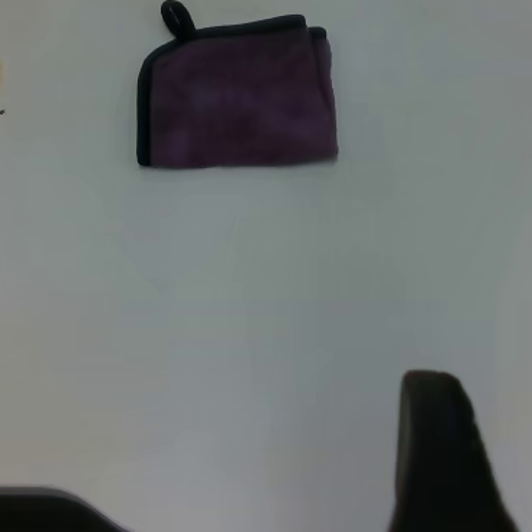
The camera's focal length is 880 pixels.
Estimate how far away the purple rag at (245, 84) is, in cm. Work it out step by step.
Physical size: about 12.8 cm
Edges: (138, 84), (332, 84)
Size in pixels = 332 - 138 = 194 px
Depth = focal length * physical size / size in pixels = 880 * 12.8 / 194 = 58.1 cm
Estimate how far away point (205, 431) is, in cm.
46.8
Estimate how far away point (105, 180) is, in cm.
55.4
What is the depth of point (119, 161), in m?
0.562
